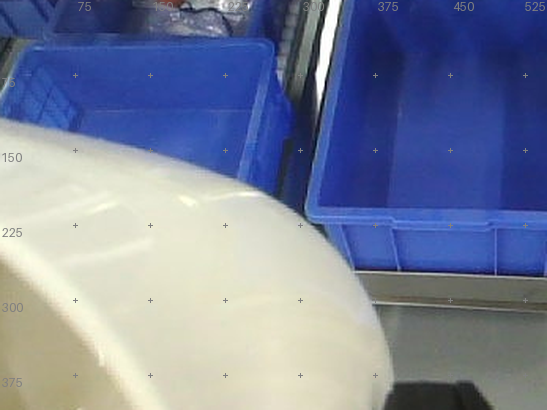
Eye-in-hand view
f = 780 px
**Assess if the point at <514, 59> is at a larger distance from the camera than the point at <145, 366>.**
Yep.

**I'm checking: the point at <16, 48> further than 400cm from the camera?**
Nope.

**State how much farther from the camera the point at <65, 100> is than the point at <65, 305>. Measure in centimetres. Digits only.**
127.0

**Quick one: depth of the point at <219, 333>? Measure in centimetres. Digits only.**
9.1

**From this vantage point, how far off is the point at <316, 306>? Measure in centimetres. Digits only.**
11.1

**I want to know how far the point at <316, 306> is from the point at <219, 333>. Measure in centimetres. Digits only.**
2.3

